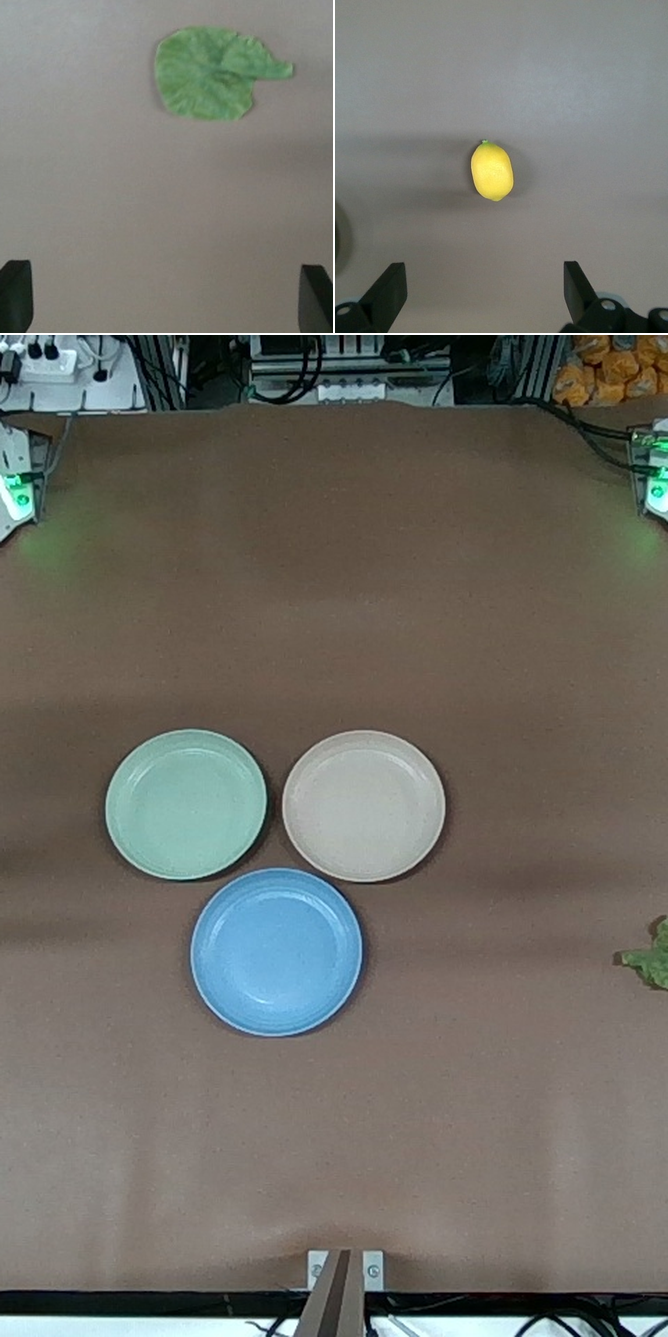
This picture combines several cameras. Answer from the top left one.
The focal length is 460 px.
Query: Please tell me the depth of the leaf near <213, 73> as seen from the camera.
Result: 49.5 centimeters.
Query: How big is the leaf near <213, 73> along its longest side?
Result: 15.0 centimeters.
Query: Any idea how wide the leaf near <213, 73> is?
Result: 9.8 centimeters.
